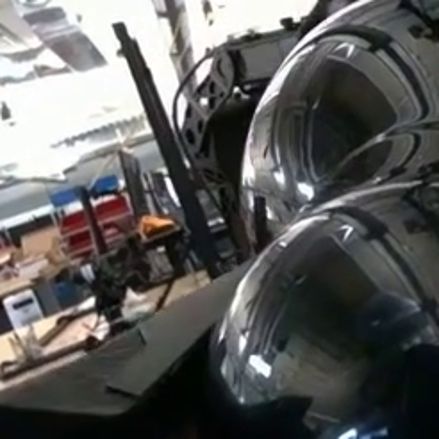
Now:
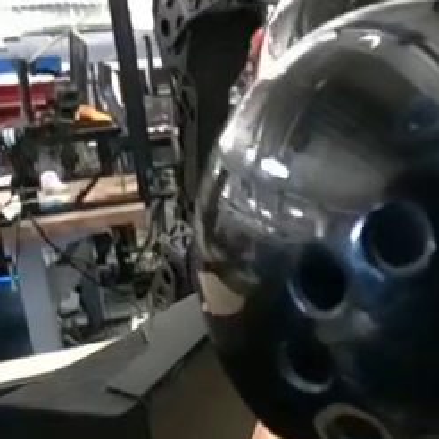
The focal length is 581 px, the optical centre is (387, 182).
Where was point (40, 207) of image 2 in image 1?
[126, 323]
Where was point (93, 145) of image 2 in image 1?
[162, 250]
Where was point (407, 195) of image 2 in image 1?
moved
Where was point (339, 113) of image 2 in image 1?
moved
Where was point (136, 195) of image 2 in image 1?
hidden
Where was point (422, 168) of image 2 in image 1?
moved
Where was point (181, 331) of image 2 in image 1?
on the gripper
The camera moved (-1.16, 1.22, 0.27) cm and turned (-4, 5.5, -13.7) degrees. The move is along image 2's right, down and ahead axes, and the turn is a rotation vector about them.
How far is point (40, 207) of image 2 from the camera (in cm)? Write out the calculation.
Same point in image 1: (126, 323)
Lens distortion: small
Corrected for the turn = (126, 323) rotated by (4, -5.5, 13.7) degrees = (37, 212)
Shift in y = 212 - 207 = 5 px, too small to triangulate
Depth by eye: about 198.5 cm
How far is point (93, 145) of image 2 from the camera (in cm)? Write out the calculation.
Same point in image 1: (162, 250)
Lens distortion: small
Corrected for the turn = (162, 250) rotated by (4, -5.5, 13.7) degrees = (91, 147)
Shift in x = 91 - 93 = -2 px, too small to triangulate
Depth by eye: about 276.5 cm
